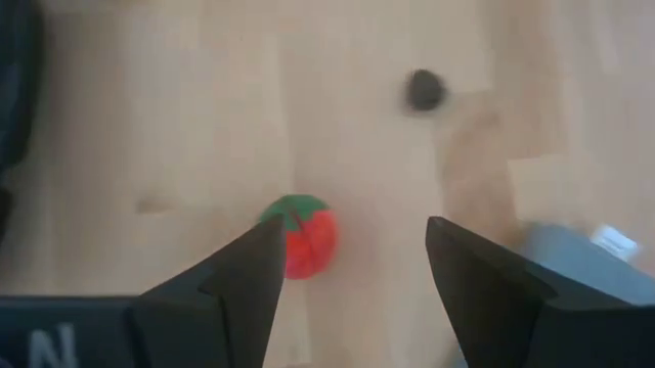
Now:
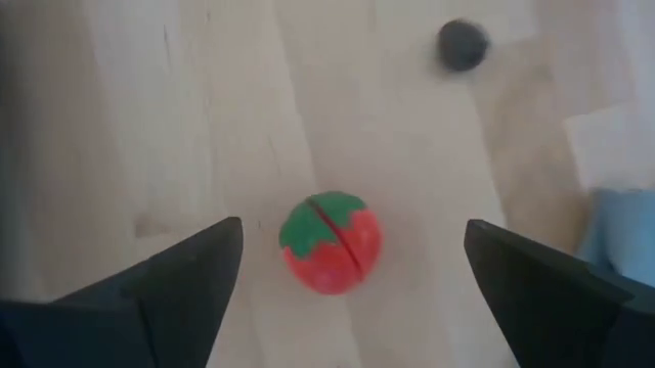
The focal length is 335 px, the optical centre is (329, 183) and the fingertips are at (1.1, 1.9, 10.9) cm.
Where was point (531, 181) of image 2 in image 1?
[474, 207]
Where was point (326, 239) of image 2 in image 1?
[293, 232]
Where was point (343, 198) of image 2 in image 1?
[310, 200]
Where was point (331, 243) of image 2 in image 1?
[296, 235]
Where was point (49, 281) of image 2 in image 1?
[63, 241]
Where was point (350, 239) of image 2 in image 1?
[311, 234]
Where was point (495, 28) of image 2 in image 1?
[455, 79]
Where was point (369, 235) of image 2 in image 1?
[326, 233]
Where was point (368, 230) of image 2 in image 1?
[326, 228]
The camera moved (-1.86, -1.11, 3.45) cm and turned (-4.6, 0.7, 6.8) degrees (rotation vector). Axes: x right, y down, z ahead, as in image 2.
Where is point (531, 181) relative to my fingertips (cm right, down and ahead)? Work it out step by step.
In image 1: (474, 207)
Lens distortion: small
Without the rotation = (474, 207) rotated by (4.6, -0.7, -6.8) degrees = (469, 163)
Disparity in x = 469 - 531 = -62 px
Pixels from centre = 469 - 329 = 140 px
Depth = (focal length × move right - pixels from centre × move ahead) / disparity = (335 × (-1.86) - 140 × 3.45) / (-62) = (-623.1 - 483) / (-62) = -1106.1 / (-62) = 17.8 cm
Right of the camera ≈ 10.9 cm
Down from the camera ≈ -0.1 cm
Offset = (right, down, depth) - fingertips = (10.9, -0.1, 17.8) - (1.1, 1.9, 10.9) = (9.8, -2.0, 6.9) cm
Between the fingers? no
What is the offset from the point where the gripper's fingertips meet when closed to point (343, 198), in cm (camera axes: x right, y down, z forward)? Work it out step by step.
In image 1: (310, 200)
Lens distortion: small
Without the rotation = (310, 200) rotated by (4.6, -0.7, -6.8) degrees = (306, 176)
Disparity in x = 306 - 343 = -37 px
Pixels from centre = 306 - 329 = -23 px
Depth = (focal length × move right - pixels from centre × move ahead) / disparity = (335 × (-1.86) - (-23) × 3.45) / (-37) = (-623.1 - (-79.35)) / (-37) = -543.75 / (-37) = 14.7 cm
Right of the camera = (x - centre x) × depth / focal length = (343 - 329) × 14.7 / 335 = 0.6 cm
Down from the camera = (y - centre y) × depth / focal length = (198 - 183) × 14.7 / 335 = 0.7 cm
Offset = (right, down, depth) - fingertips = (0.6, 0.7, 14.7) - (1.1, 1.9, 10.9) = (-0.5, -1.2, 3.8) cm
Between the fingers? no
